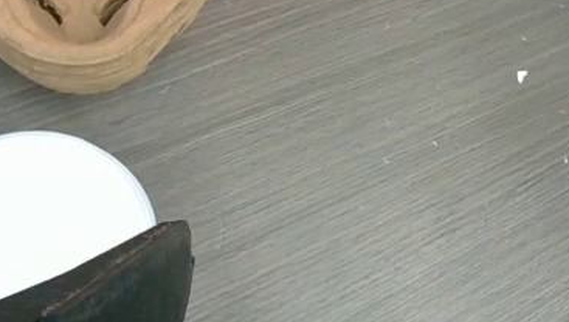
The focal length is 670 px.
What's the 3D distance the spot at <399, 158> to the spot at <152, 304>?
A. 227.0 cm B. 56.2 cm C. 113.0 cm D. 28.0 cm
D
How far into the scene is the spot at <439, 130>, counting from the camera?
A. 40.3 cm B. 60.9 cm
A
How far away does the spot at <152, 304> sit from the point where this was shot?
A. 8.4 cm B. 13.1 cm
B
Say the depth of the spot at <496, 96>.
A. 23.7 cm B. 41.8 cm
B
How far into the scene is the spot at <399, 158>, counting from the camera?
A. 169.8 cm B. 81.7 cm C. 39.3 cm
C
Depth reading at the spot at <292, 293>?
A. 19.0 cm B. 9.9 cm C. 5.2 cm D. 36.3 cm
D
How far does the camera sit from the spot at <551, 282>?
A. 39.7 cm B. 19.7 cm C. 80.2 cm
A
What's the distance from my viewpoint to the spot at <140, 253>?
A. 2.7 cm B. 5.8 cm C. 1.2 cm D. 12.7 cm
D
